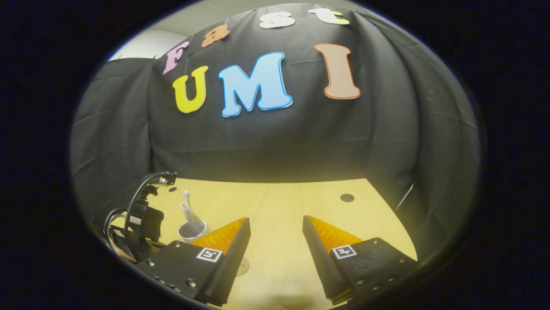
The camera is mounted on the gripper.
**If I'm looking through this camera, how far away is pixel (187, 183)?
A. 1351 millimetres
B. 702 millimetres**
B. 702 millimetres

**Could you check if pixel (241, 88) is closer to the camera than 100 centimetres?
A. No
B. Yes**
B. Yes

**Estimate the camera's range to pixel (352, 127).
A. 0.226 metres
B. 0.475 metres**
B. 0.475 metres

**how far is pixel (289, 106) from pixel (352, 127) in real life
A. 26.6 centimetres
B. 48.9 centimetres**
A. 26.6 centimetres

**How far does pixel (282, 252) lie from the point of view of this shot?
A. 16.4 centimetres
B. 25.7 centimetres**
B. 25.7 centimetres

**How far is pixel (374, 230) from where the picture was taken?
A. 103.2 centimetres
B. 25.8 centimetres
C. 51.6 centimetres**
B. 25.8 centimetres

